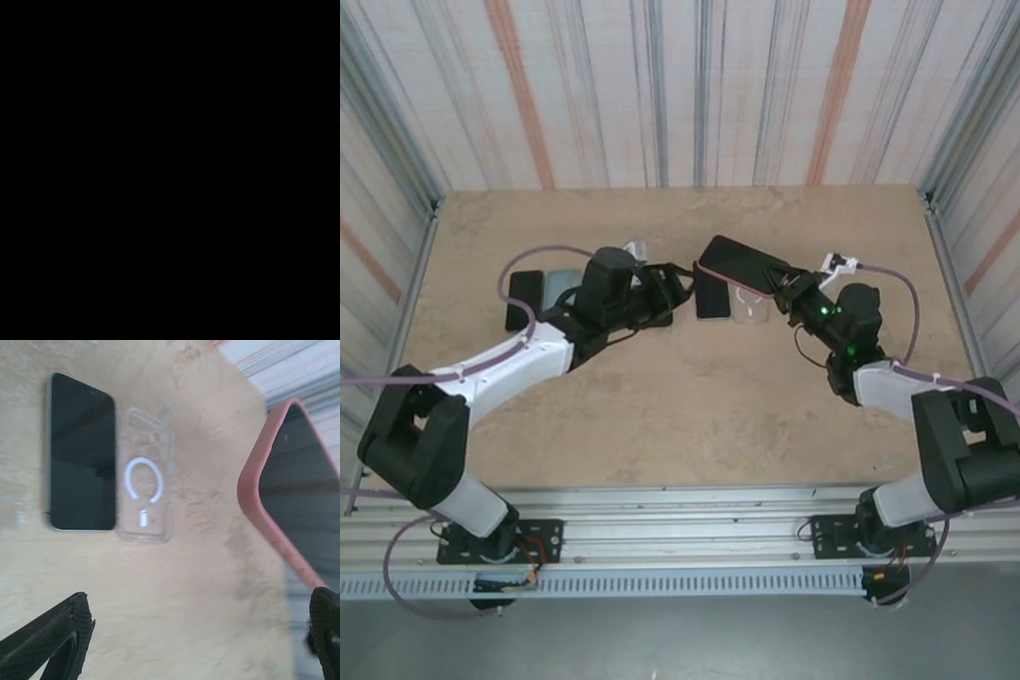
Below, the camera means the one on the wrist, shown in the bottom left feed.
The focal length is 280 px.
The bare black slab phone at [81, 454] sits 26.2 cm from the camera.
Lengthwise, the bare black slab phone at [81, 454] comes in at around 14.8 cm.
